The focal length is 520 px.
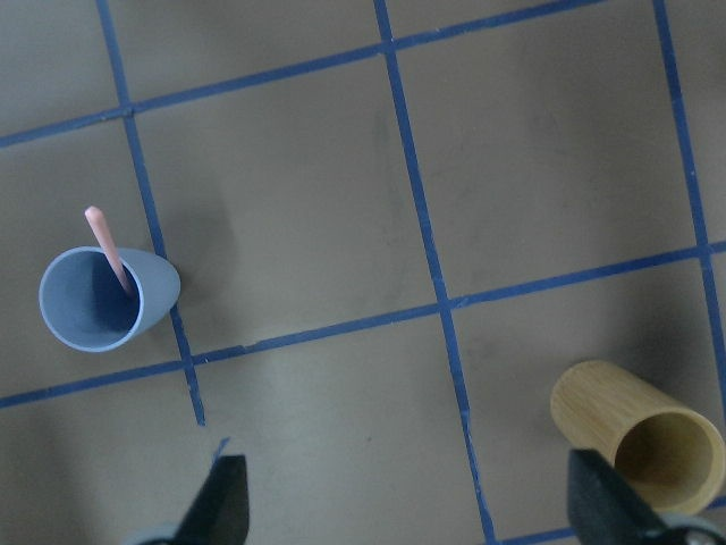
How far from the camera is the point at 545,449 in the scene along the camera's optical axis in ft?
1.62

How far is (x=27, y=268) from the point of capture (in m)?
0.49

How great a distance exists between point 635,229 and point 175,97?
1.420 ft

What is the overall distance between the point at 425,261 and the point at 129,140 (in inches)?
11.49

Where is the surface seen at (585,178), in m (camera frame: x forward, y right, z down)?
(0.470, 0.194, -0.081)

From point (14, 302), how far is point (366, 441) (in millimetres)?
359

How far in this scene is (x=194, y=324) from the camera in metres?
0.49

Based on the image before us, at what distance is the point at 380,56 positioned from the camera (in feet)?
1.52

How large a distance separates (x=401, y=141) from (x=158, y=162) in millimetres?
222

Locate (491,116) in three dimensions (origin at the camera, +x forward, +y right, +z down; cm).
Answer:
(46.7, 10.9, -13.6)

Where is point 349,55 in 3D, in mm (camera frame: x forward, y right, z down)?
(465, -18, -190)

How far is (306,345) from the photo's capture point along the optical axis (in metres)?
0.49

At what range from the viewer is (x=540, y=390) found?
1.598 feet

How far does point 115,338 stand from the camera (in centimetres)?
42.1

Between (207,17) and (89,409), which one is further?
(89,409)

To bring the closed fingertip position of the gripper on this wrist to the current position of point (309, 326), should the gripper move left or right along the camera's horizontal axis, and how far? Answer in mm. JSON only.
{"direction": "left", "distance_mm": 67}

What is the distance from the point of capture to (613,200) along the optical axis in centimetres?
47.1

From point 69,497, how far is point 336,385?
0.29 m

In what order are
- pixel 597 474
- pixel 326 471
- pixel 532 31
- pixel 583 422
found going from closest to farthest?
pixel 597 474 → pixel 583 422 → pixel 532 31 → pixel 326 471

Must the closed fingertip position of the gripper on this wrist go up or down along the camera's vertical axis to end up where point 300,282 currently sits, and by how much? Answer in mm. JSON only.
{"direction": "up", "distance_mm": 48}

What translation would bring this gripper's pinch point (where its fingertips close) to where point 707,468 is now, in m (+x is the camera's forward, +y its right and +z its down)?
(0.196, 0.219, 0.076)

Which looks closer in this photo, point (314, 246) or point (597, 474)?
point (597, 474)

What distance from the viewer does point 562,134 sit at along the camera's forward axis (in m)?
0.47

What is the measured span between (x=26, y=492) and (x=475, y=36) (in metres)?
0.61

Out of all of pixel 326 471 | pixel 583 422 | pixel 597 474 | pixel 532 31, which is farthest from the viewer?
pixel 326 471

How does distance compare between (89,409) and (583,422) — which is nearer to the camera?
(583,422)

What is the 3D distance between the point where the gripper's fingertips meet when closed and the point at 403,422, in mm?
346
